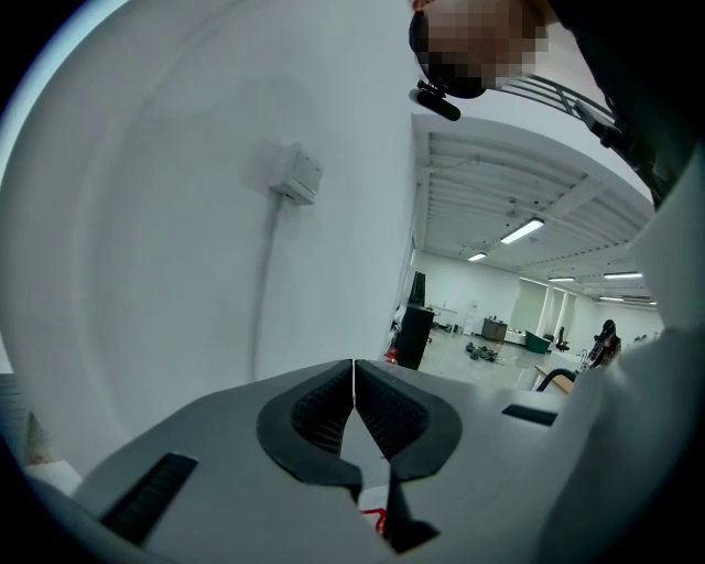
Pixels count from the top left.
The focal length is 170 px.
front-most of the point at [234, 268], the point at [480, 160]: The point at [234, 268].
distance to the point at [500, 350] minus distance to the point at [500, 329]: -2.1 feet.
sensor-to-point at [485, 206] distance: 7.0 feet.
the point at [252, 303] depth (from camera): 0.9 feet.
